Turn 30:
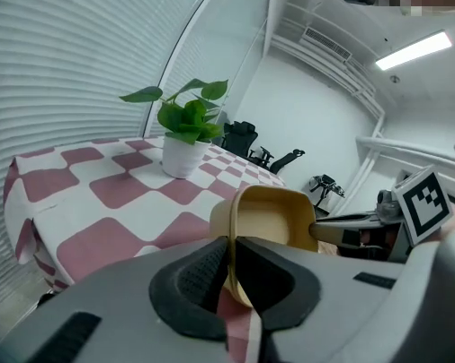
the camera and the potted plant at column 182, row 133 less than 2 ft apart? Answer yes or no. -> yes
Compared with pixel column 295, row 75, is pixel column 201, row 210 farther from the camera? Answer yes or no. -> no
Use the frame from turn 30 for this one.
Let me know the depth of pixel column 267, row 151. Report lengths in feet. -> roughly 8.3 ft
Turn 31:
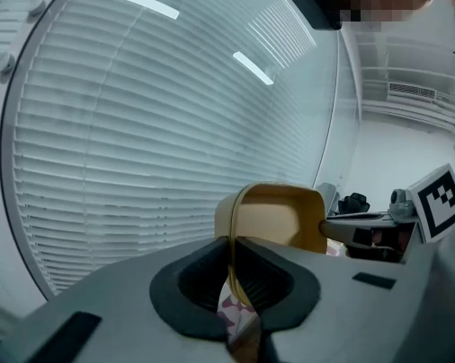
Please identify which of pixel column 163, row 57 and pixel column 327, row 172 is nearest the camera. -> pixel column 163, row 57
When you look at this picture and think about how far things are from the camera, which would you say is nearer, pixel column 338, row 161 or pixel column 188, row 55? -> pixel column 188, row 55
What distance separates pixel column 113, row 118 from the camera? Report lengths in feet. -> roughly 0.5 ft
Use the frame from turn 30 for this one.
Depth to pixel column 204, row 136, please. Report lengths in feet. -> roughly 0.9 ft
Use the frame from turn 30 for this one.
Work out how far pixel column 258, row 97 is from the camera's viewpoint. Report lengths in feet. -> roughly 7.7 ft
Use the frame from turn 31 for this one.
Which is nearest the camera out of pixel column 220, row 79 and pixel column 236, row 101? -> pixel column 220, row 79
